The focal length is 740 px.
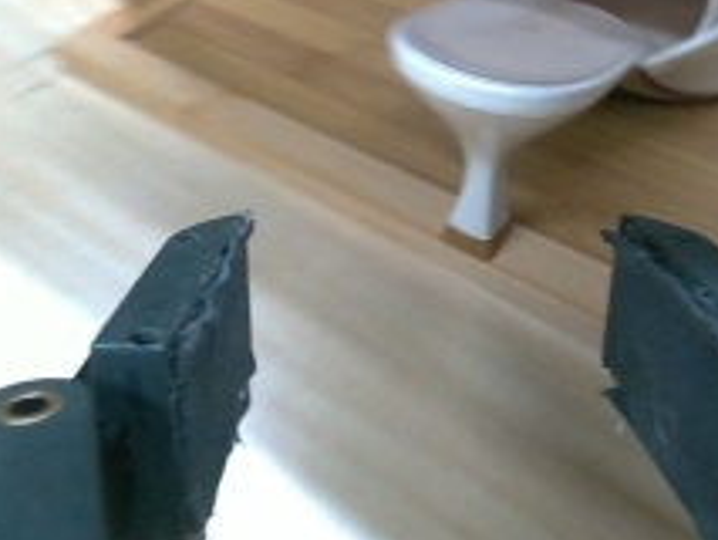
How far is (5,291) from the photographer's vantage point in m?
0.229

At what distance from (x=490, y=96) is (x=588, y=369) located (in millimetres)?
79

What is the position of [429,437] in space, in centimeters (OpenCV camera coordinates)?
(1.8, 4.2, 18.7)

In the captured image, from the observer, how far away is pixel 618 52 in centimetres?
17.9

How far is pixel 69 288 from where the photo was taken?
8.97 inches

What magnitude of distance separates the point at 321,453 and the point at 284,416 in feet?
0.048

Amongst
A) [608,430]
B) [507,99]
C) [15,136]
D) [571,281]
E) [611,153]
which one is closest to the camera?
[507,99]

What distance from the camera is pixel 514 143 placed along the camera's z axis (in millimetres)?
181

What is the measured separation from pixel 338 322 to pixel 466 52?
84 mm

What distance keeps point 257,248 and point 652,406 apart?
15.7cm

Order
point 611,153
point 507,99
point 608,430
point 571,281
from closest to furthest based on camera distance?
point 507,99 < point 608,430 < point 571,281 < point 611,153

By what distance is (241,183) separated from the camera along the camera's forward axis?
251 millimetres

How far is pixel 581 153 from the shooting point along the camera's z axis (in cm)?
24.0

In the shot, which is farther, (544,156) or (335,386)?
(544,156)

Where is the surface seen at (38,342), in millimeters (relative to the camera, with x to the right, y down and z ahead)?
(-93, 21, 216)

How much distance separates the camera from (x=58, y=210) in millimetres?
251

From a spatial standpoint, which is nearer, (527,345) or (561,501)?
(561,501)

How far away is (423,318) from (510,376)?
3.0 centimetres

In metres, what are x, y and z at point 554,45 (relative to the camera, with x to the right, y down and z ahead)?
(0.048, -0.056, 0.177)

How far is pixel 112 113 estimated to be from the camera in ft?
0.927

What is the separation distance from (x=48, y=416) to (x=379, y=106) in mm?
214

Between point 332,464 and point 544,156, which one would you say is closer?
point 332,464

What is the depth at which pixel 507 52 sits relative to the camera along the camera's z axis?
0.567 feet
